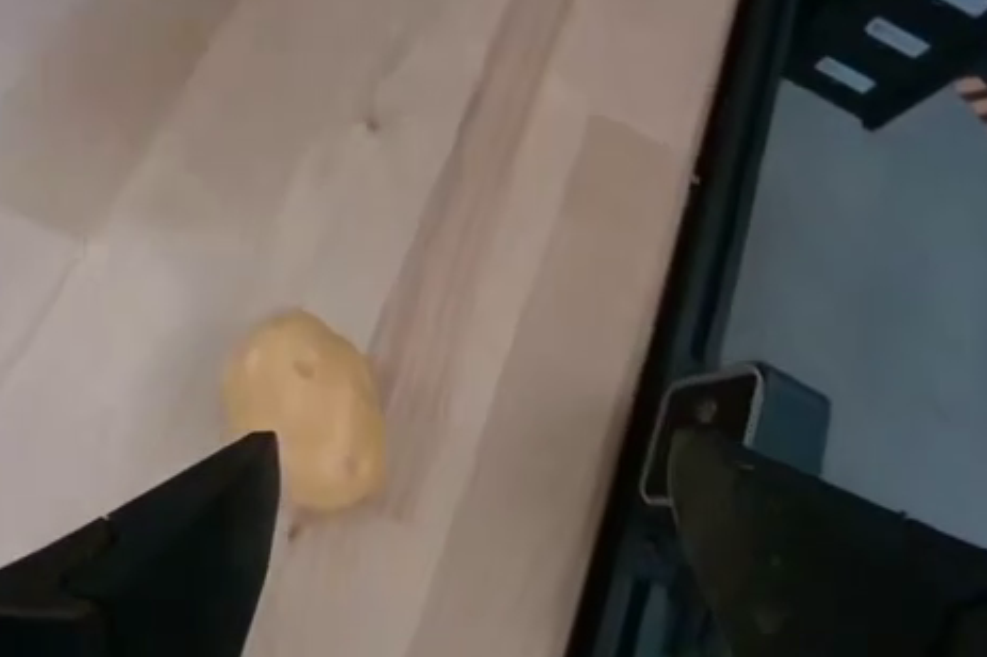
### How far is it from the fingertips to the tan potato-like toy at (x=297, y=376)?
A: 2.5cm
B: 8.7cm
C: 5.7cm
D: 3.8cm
B

